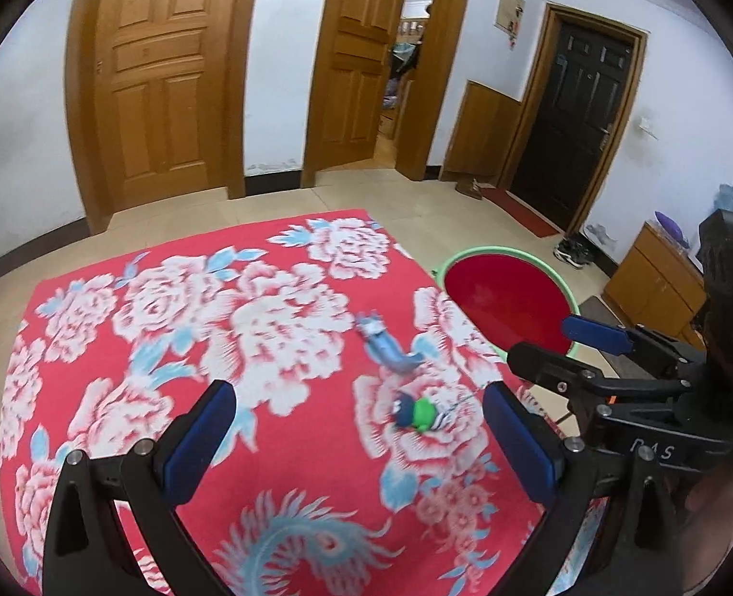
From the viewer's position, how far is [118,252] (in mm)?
1046

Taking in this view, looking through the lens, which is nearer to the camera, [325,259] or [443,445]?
[443,445]

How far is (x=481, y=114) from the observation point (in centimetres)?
187.9

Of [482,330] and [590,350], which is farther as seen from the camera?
[590,350]

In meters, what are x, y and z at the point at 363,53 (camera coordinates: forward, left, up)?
(1.524, 0.014, 1.695)

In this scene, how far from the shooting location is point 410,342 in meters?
0.28

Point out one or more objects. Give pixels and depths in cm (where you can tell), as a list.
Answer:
- crumpled blue-grey wrapper (387, 343): 27.0 cm
- low wooden cabinet (654, 278)
- red floral cloth (174, 317): 24.7 cm

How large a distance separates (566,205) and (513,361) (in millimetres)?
2636

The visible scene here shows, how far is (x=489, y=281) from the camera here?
50.0cm

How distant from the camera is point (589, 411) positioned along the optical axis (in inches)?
3.25

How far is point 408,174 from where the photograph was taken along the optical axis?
84.31 inches

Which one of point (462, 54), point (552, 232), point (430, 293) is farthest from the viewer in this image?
point (552, 232)

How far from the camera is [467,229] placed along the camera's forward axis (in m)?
1.69

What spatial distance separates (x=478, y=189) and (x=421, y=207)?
0.67m

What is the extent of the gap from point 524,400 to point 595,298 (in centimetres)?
175.8

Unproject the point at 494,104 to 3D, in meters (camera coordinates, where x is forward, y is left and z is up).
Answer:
(1.844, -1.042, 1.559)

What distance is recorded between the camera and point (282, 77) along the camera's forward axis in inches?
45.41

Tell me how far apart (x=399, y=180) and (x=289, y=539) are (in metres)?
2.21
